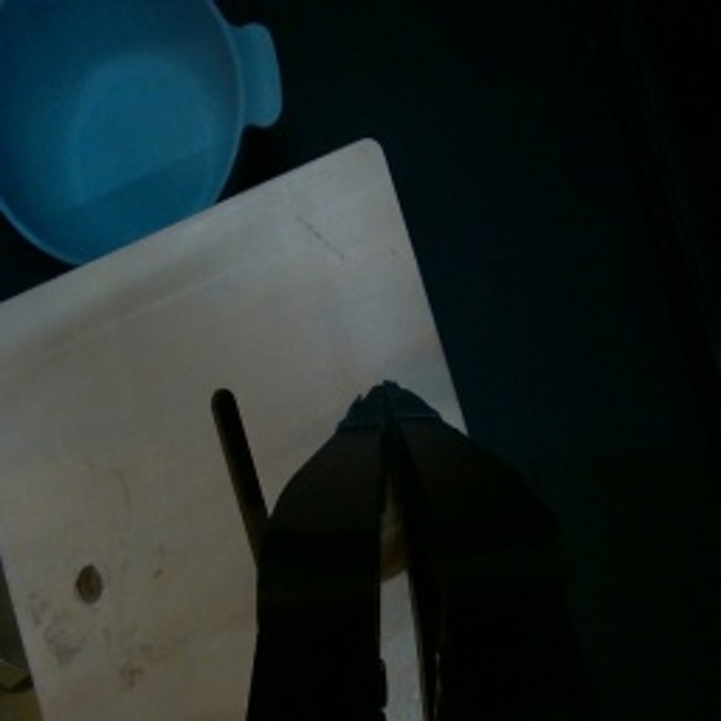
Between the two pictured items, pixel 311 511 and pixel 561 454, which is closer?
pixel 311 511

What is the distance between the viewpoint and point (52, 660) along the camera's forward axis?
12.8 cm

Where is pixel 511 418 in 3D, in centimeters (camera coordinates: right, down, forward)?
(9.0, 2.5, 25.9)

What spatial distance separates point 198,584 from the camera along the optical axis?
0.13 metres

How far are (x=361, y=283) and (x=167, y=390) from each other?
64 mm

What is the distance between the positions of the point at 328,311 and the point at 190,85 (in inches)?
6.83

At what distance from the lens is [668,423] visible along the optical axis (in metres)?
0.27

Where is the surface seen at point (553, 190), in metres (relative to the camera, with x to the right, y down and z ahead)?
(0.121, -0.080, 0.272)

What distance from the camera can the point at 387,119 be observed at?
0.27 m

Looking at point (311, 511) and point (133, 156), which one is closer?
point (311, 511)

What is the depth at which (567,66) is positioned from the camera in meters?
0.28

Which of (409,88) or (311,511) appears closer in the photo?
(311,511)

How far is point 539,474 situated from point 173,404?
209mm

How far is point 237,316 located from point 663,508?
265 mm

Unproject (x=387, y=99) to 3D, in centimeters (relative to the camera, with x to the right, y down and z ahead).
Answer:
(1.8, -11.9, 26.7)

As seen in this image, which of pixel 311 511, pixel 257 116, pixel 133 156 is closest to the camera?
pixel 311 511

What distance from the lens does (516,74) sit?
27.6 cm

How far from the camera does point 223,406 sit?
13.8 centimetres

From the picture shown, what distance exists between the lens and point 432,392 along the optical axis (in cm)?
13.5

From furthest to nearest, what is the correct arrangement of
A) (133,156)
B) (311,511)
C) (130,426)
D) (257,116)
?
1. (133,156)
2. (257,116)
3. (130,426)
4. (311,511)

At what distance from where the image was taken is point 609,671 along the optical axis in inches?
9.95

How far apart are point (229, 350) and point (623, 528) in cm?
24.5

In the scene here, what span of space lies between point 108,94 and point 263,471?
8.23 inches
